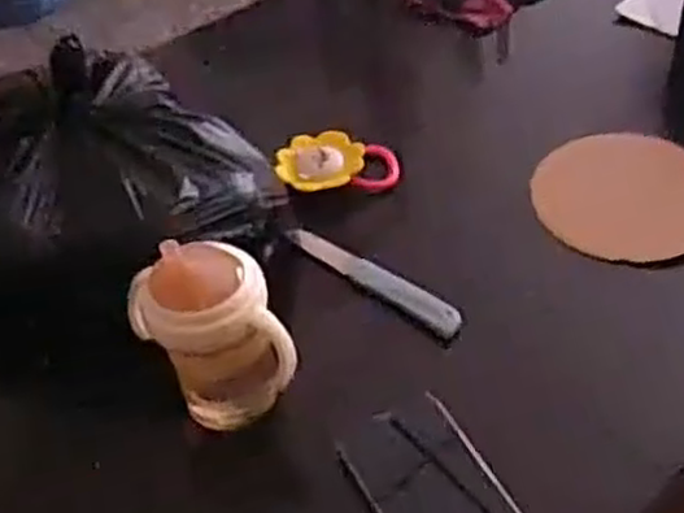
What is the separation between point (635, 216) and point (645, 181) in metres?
0.043

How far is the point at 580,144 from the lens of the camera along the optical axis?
804 mm

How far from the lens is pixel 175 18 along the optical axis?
166.6 centimetres

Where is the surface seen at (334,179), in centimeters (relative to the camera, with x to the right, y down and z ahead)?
(-0.6, -6.8, 80.2)

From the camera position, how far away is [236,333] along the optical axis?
0.560 m

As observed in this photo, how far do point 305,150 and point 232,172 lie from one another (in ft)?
0.481

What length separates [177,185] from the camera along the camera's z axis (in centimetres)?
65.6

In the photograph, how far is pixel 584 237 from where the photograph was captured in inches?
29.35

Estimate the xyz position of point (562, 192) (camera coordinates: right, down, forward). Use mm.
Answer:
(191, -55, 774)

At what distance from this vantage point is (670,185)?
76.4 centimetres

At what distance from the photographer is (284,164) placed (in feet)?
2.669

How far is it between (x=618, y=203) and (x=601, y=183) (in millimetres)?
26

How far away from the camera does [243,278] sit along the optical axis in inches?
22.49

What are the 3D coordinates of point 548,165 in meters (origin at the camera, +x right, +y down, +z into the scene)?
(0.183, -0.081, 0.794)

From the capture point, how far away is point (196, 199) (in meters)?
0.659
